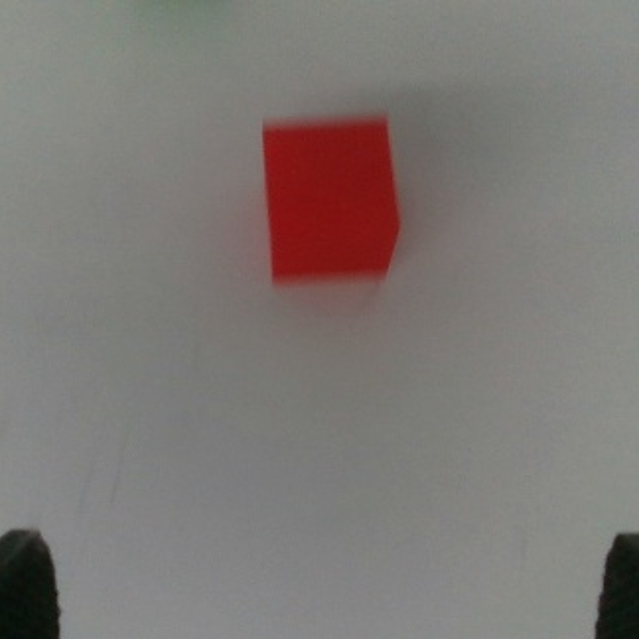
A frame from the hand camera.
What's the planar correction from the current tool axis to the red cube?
12 millimeters to the right, 13 millimeters up.
